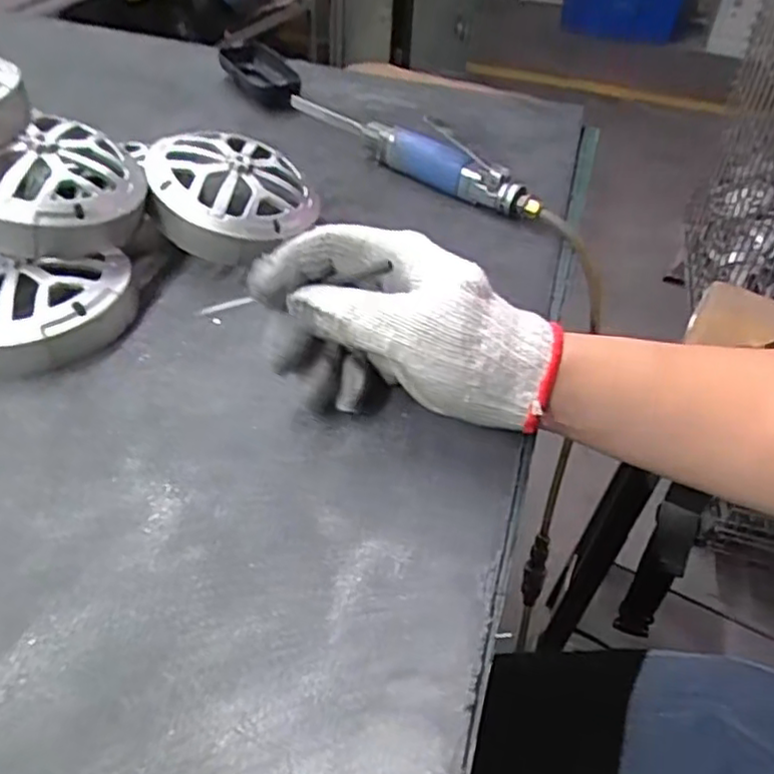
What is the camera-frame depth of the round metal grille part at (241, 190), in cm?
48.0
